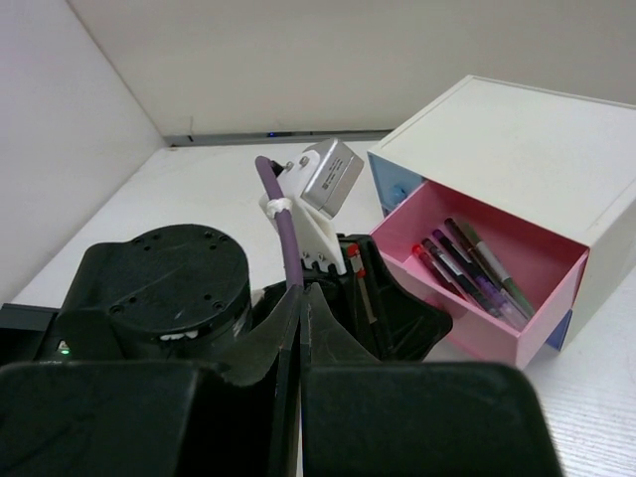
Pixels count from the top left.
- Estimate depth: point 374,411. Give it in millimetres. Return JSON.
- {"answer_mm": 31}
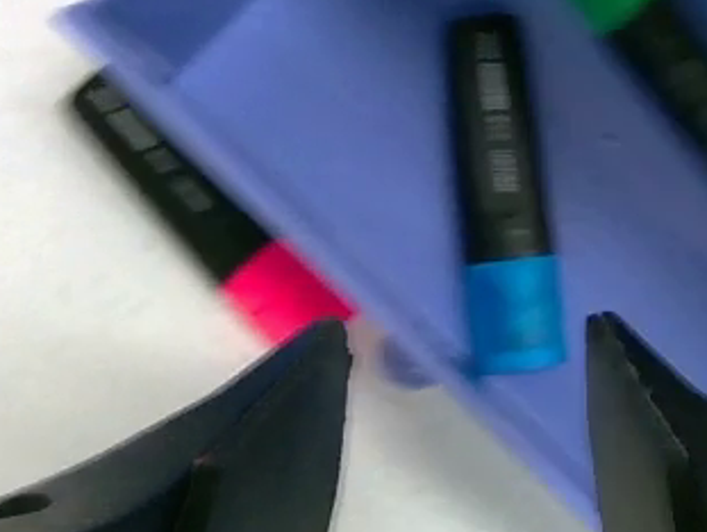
- Estimate depth: point 696,399. Give it in millimetres. Return JSON.
- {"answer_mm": 100}
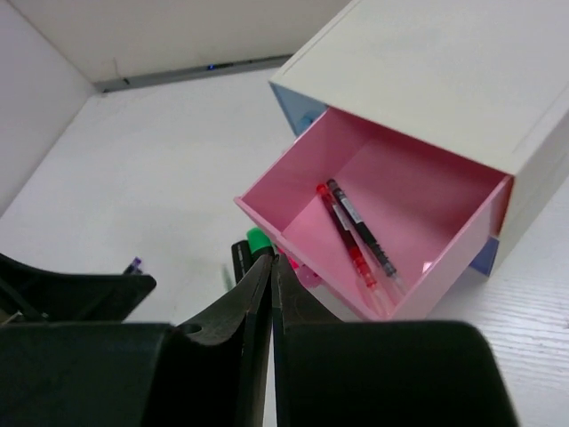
- Estimate depth: point 232,145. Give it in millimetres. Return JSON.
- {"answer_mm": 557}
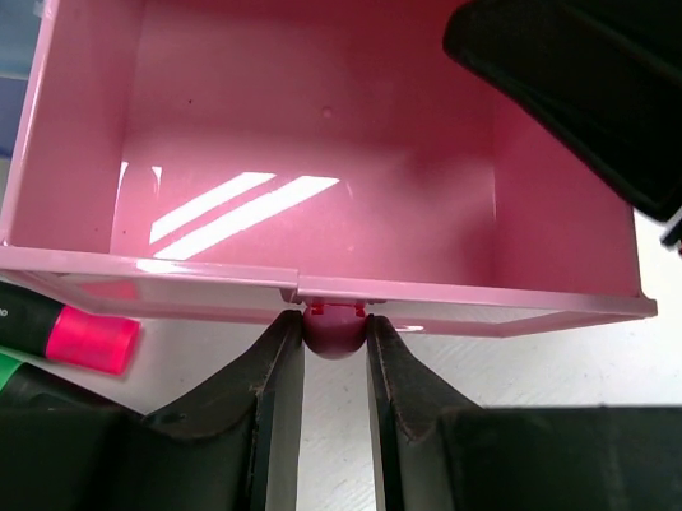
- Estimate depth: point 573,75. Give it in millimetres. Return JSON.
- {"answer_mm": 117}
